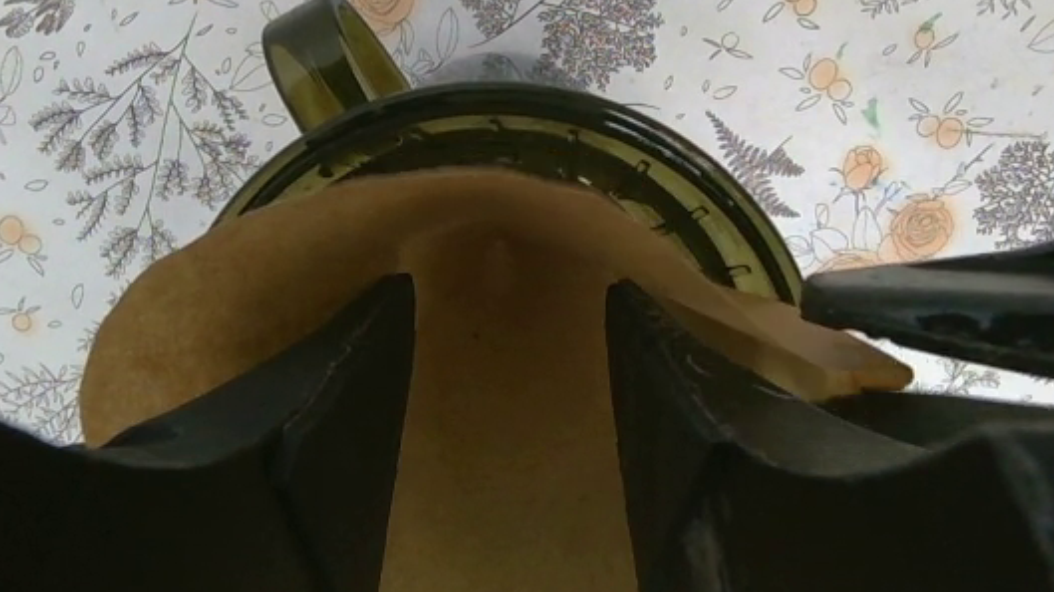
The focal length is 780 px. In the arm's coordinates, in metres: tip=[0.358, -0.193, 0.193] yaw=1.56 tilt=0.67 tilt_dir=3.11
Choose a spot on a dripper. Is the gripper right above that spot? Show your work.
Dripper: pixel (536, 118)
Going straight down, the gripper lands at: (506, 156)
Error right in the image: about 0.005 m
Error up in the image: about 0.036 m
Image right, in the arm's axes = (cos(yaw), sin(yaw)) = (cos(1.56), sin(1.56)) = (0.011, 1.000)
Image up, in the arm's axes = (-sin(yaw), cos(yaw)) = (-1.000, 0.011)
Move = error right * image right + error up * image up = 0.005 * (0.011, 1.000) + 0.036 * (-1.000, 0.011) = (-0.036, 0.005) m
New position = tip + move = (0.358, -0.193) + (-0.036, 0.005) = (0.322, -0.188) m
Length of the move = sqrt((-0.036)^2 + 0.005^2) = 0.036 m
Lined up (within 0.02 m)? 0.036 >= 0.02, so no
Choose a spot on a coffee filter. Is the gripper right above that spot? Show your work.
Coffee filter: pixel (196, 307)
Going straight down, the gripper lands at: (506, 156)
Error right in the image: about -0.047 m
Error up in the image: about 0.008 m, after correcting for the viewing angle (in raw pixels, the point is below the landing spot)
Image right, in the arm's axes = (cos(yaw), sin(yaw)) = (cos(1.56), sin(1.56)) = (0.011, 1.000)
Image up, in the arm's axes = (-sin(yaw), cos(yaw)) = (-1.000, 0.011)
Move = error right * image right + error up * image up = -0.047 * (0.011, 1.000) + 0.008 * (-1.000, 0.011) = (-0.009, -0.047) m
New position = tip + move = (0.358, -0.193) + (-0.009, -0.047) = (0.349, -0.240) m
Length of the move = sqrt((-0.009)^2 + (-0.047)^2) = 0.048 m
Lined up (within 0.02 m)? 0.048 >= 0.02, so no
